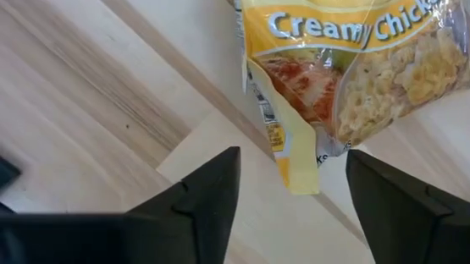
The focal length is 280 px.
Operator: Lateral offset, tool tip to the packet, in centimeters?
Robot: Around 2.1 cm right.
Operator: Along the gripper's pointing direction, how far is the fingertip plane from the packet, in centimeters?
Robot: 1.4 cm in the pointing direction.
